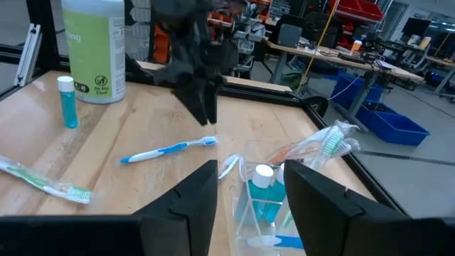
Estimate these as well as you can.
Considering only the white cap @ (263, 174) and the blue-and-white toothbrush @ (209, 141), is the blue-and-white toothbrush @ (209, 141) in the background or the foreground?
=> the background
If the camera focused exactly on the white cap @ (263, 174), would the blue-and-white toothbrush @ (209, 141) be blurred because it lies behind the focus or in front of the focus?
=> behind the focus
